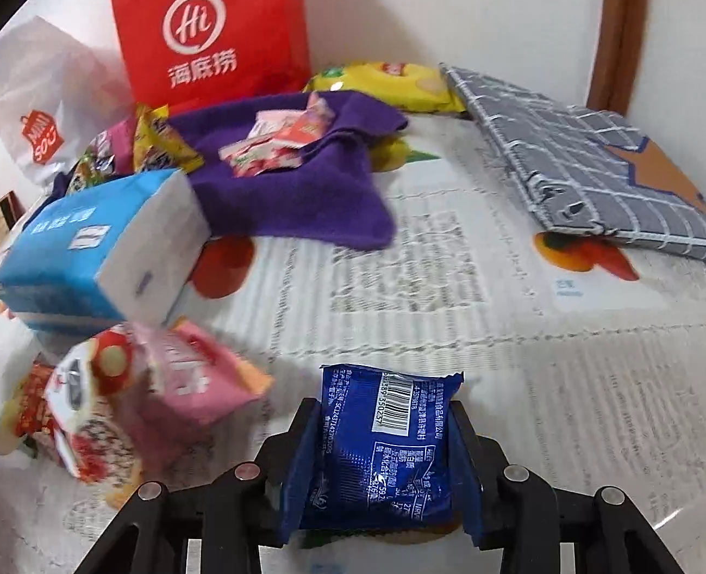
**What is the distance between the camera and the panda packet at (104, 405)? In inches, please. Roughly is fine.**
That's 3 in.

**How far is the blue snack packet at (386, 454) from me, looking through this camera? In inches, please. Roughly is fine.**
4 in or so.

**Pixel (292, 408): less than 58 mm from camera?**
no

